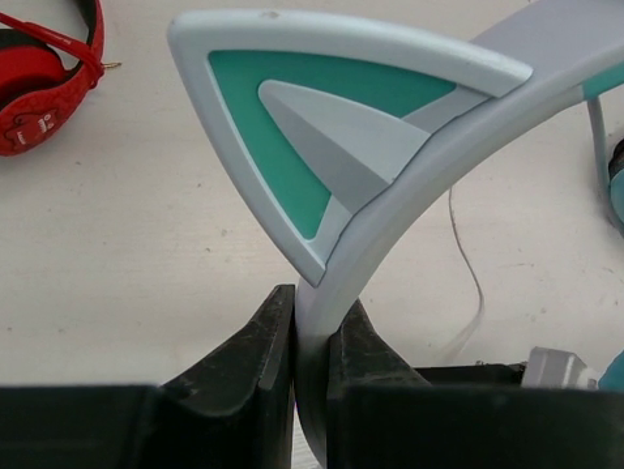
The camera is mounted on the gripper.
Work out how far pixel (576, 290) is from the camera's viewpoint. 53.0 cm
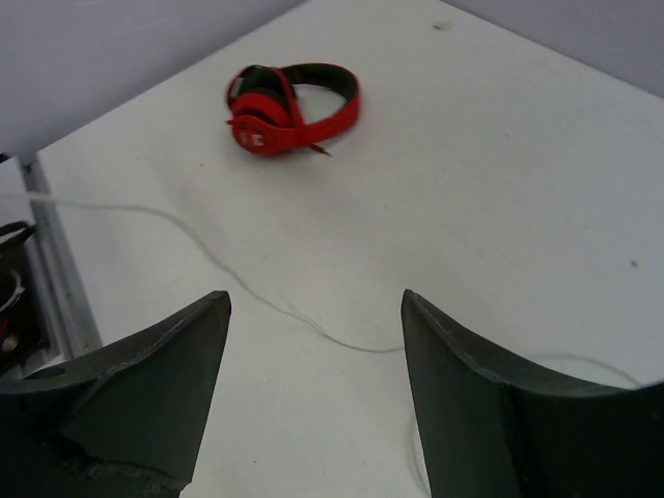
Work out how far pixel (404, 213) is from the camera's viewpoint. 46.8 cm
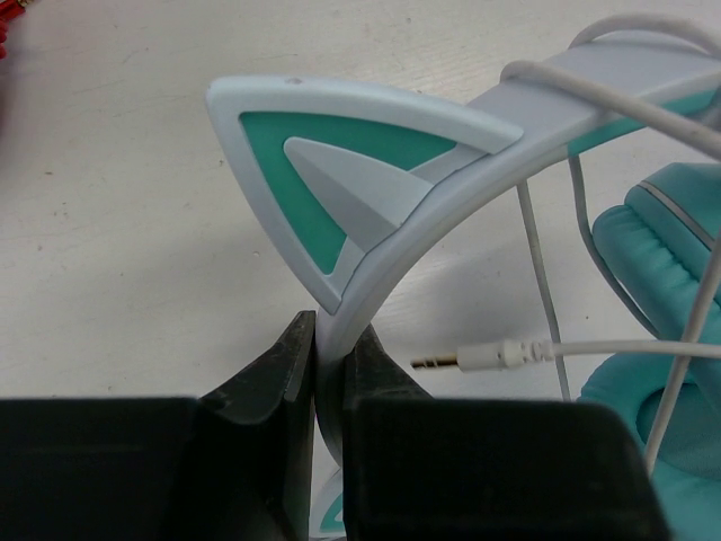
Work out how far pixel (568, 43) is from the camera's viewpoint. 25.8 cm
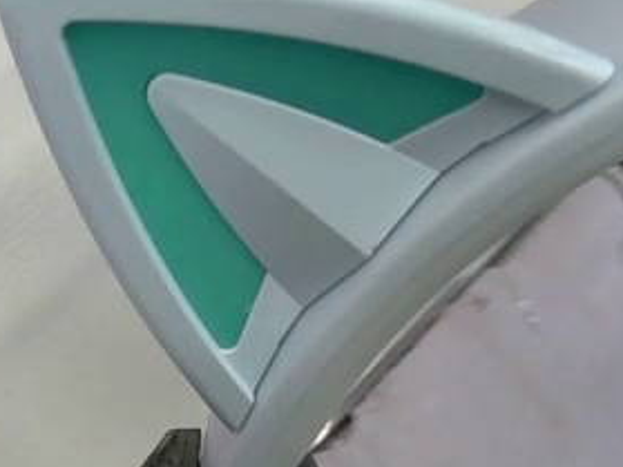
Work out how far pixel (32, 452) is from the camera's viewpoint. 35.7 cm
